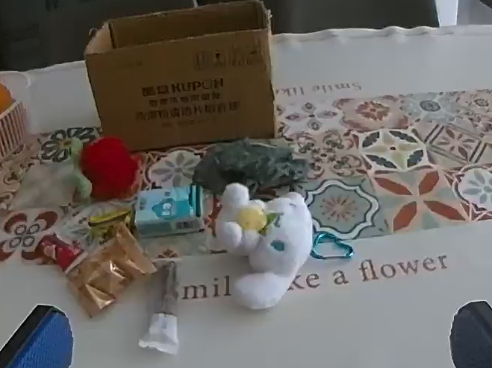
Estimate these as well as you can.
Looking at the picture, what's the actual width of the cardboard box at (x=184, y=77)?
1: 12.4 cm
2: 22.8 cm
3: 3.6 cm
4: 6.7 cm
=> 2: 22.8 cm
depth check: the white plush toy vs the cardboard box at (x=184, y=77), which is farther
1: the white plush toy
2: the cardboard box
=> 2: the cardboard box
